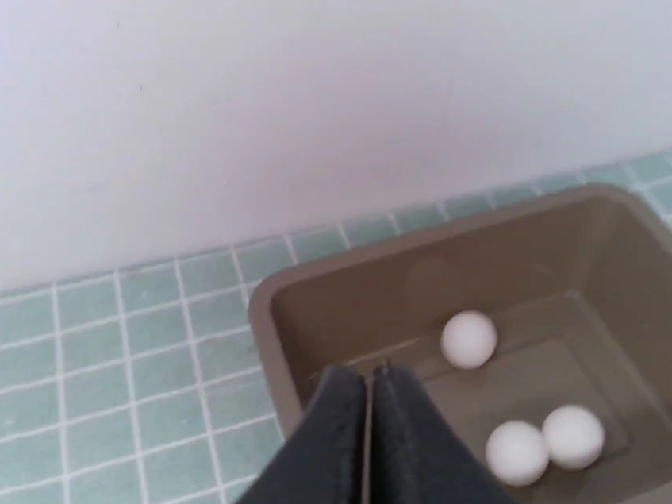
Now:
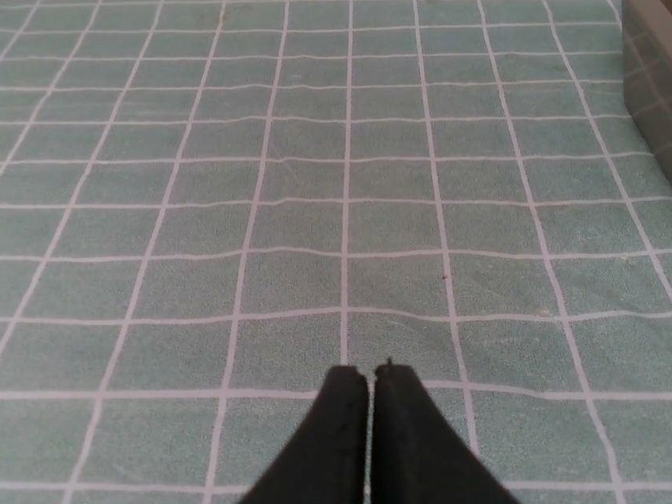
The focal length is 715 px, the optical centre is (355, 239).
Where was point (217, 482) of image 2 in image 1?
out of view
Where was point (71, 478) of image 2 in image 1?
out of view
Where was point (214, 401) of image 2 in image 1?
out of view
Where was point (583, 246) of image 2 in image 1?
out of view
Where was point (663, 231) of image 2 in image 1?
out of view
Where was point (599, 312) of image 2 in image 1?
out of view
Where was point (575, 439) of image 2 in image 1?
out of view
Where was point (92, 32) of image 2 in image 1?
out of view
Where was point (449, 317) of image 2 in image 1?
out of view
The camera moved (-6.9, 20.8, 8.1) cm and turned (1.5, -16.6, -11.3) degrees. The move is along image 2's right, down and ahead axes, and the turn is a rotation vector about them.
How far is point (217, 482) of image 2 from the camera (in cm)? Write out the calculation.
Same point in image 1: out of view, so can't triangulate
Depth ≈ 25.2 cm
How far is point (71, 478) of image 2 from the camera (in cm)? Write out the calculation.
Same point in image 1: out of view, so can't triangulate
Depth ≈ 25.3 cm
